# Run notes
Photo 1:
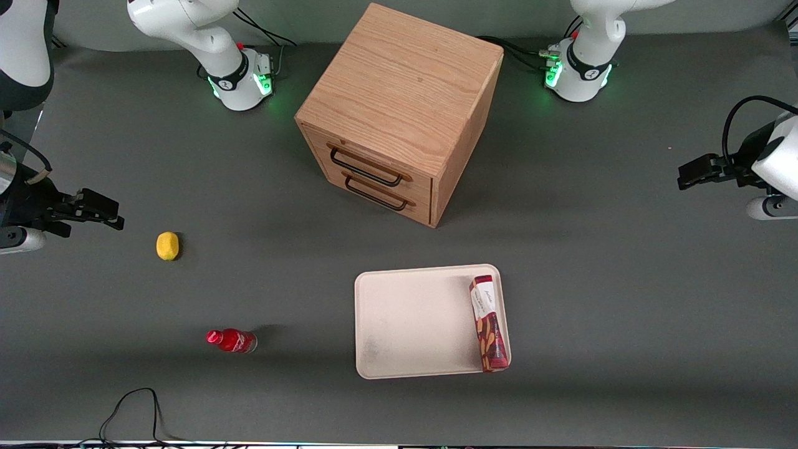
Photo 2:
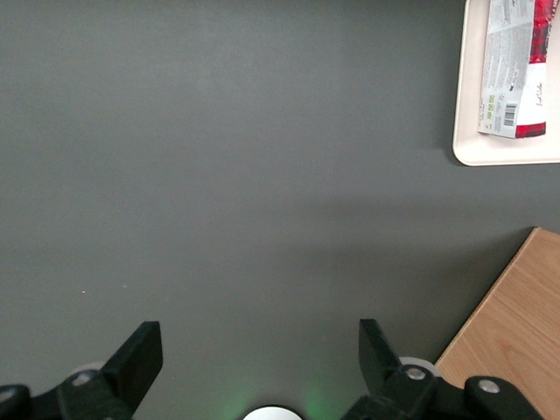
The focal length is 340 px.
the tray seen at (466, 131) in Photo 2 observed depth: 53.5 centimetres.
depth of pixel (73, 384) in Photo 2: 10.1 centimetres.
